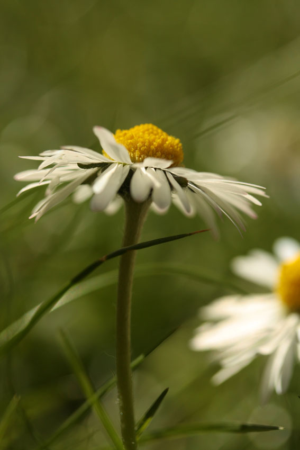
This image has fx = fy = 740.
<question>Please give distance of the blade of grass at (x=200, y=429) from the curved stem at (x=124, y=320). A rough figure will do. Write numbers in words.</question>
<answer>Fourteen millimetres</answer>
